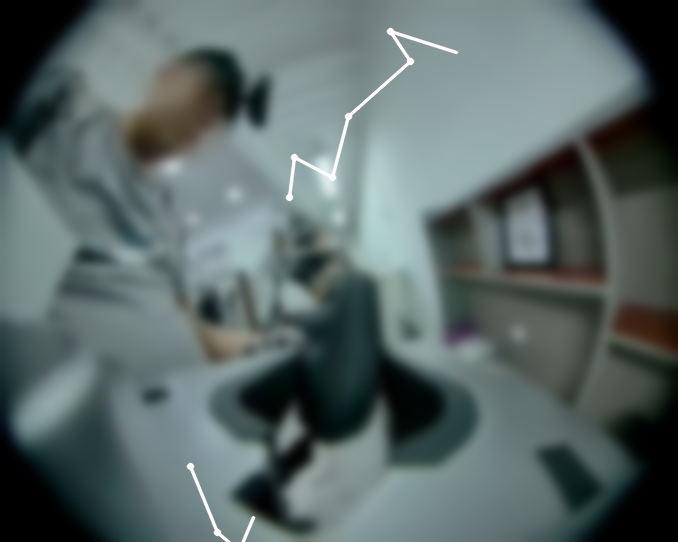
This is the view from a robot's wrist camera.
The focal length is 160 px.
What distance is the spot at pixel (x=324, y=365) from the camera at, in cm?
8.2
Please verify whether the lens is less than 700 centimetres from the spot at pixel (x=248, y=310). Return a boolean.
true
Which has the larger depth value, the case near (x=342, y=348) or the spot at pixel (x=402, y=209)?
spot at pixel (x=402, y=209)
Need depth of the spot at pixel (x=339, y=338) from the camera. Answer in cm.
8.8
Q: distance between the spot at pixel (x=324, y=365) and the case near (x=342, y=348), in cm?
1.4
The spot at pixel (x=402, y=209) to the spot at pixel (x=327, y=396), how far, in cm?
137.3
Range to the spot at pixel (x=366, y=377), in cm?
8.4
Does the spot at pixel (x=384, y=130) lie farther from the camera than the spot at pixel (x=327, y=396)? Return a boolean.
true
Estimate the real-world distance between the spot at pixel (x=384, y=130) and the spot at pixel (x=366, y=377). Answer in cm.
148.9
